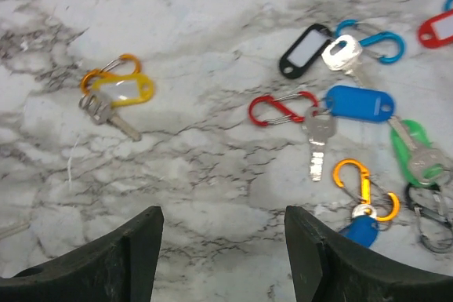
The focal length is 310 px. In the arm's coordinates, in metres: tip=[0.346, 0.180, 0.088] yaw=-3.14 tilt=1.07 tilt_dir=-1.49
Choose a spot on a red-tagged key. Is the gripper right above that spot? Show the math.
Red-tagged key: pixel (452, 25)
Where the gripper would land: (239, 218)
Gap right in the picture ~ 0.156 m
Gap up in the picture ~ 0.134 m
Picture right, in the arm's axes = (cos(yaw), sin(yaw)) = (cos(-3.14), sin(-3.14)) = (-1.000, -0.002)
Picture up, in the arm's axes = (-sin(yaw), cos(yaw)) = (0.002, -1.000)
Move = gap right * picture right + gap up * picture up = 0.156 * (-1.000, -0.002) + 0.134 * (0.002, -1.000) = (-0.156, -0.134) m
Target = tip + move = (0.346, 0.180) + (-0.156, -0.134) = (0.190, 0.046) m
Length of the move = sqrt((-0.156)**2 + (-0.134)**2) = 0.206 m
Lined up (within 0.02 m)? 0.206 >= 0.02, so no
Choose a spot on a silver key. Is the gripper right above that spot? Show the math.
Silver key: pixel (320, 127)
Where the gripper would land: (239, 218)
Gap right in the picture ~ 0.060 m
Gap up in the picture ~ 0.064 m
Picture right, in the arm's axes = (cos(yaw), sin(yaw)) = (cos(-3.14), sin(-3.14)) = (-1.000, -0.002)
Picture up, in the arm's axes = (-sin(yaw), cos(yaw)) = (0.002, -1.000)
Move = gap right * picture right + gap up * picture up = 0.060 * (-1.000, -0.002) + 0.064 * (0.002, -1.000) = (-0.060, -0.064) m
Target = tip + move = (0.346, 0.180) + (-0.060, -0.064) = (0.286, 0.116) m
Length of the move = sqrt((-0.060)**2 + (-0.064)**2) = 0.088 m
Lined up (within 0.02 m)? 0.088 >= 0.02, so no
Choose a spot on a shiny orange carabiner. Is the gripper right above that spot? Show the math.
Shiny orange carabiner: pixel (365, 180)
Where the gripper would land: (239, 218)
Gap right in the picture ~ 0.089 m
Gap up in the picture ~ 0.024 m
Picture right, in the arm's axes = (cos(yaw), sin(yaw)) = (cos(-3.14), sin(-3.14)) = (-1.000, -0.002)
Picture up, in the arm's axes = (-sin(yaw), cos(yaw)) = (0.002, -1.000)
Move = gap right * picture right + gap up * picture up = 0.089 * (-1.000, -0.002) + 0.024 * (0.002, -1.000) = (-0.089, -0.024) m
Target = tip + move = (0.346, 0.180) + (-0.089, -0.024) = (0.257, 0.156) m
Length of the move = sqrt((-0.089)**2 + (-0.024)**2) = 0.092 m
Lined up (within 0.02 m)? 0.092 >= 0.02, so no
